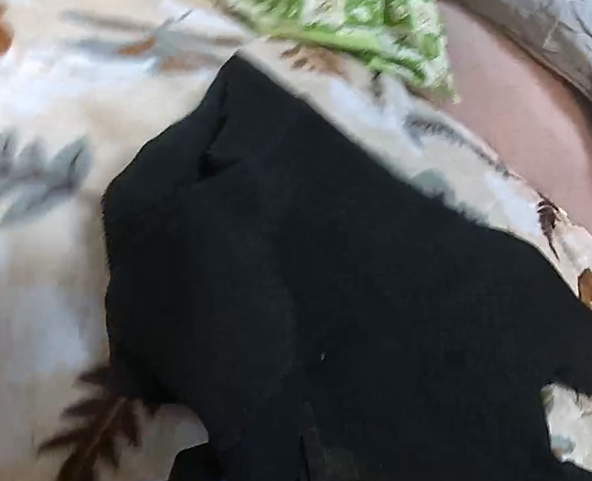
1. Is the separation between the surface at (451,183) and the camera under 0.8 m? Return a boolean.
True
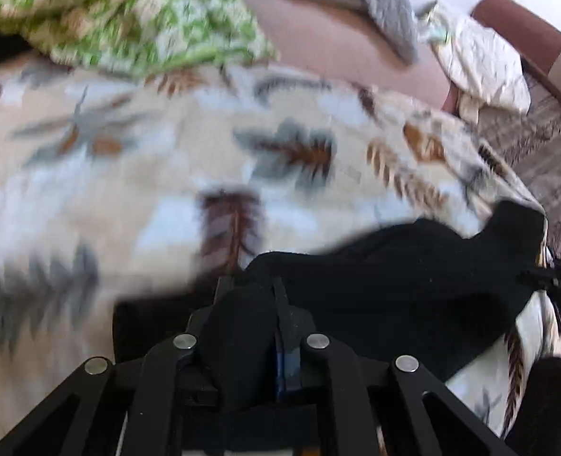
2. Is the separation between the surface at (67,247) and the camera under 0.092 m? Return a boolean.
False
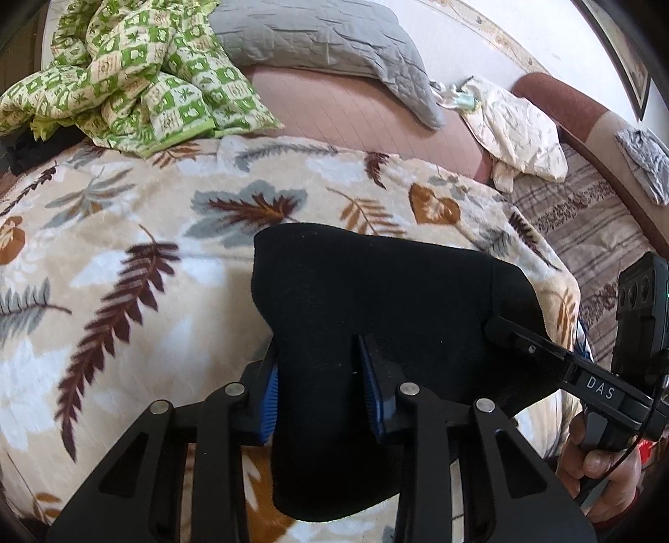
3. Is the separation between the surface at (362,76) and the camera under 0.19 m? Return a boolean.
False
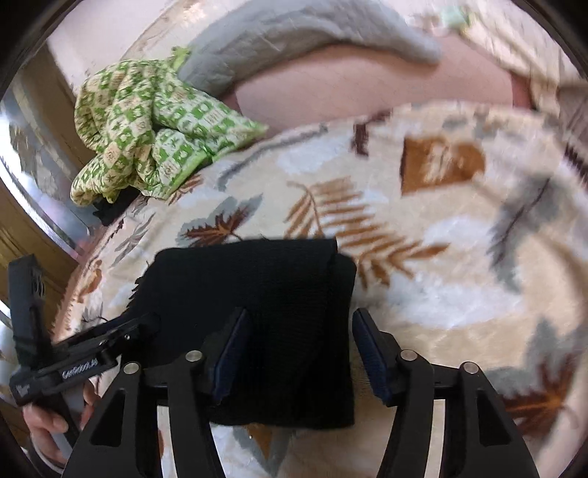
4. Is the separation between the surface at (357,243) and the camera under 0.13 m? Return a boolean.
False
